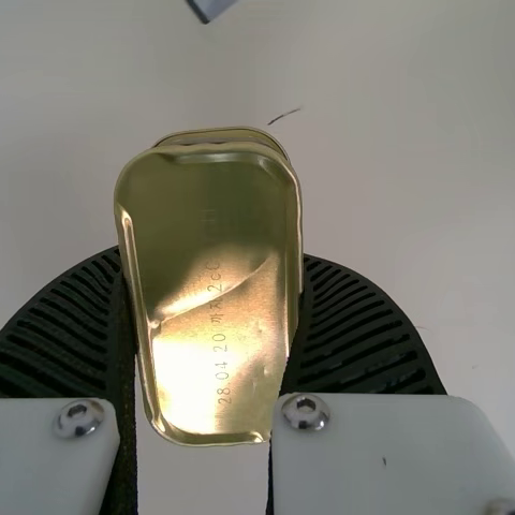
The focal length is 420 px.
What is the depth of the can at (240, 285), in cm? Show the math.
True size ≈ 4.6 cm
Edge pixels: (130, 290), (303, 283)
Apparent size = √((303 − 130)² + (290 − 283)²) = 173 px
Distance = focal length × true size ÷ apparent size = 420 × 4.6 ÷ 173 = 11.2 cm
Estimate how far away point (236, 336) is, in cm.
11.7
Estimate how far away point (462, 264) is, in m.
0.26
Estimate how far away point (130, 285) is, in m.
0.11
